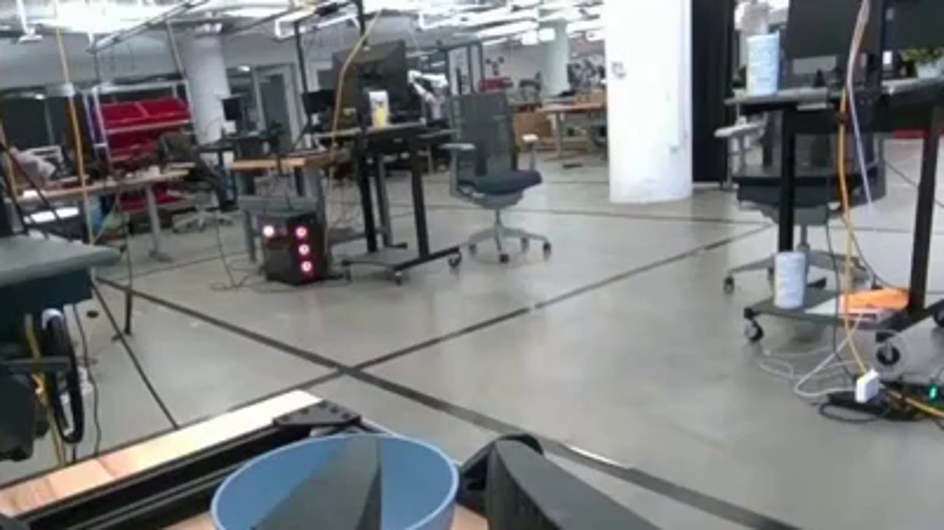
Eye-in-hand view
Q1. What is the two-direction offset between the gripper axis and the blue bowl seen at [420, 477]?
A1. 2.4 centimetres right / 19.9 centimetres down.

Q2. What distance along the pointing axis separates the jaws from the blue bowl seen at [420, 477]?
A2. 33.2 centimetres.

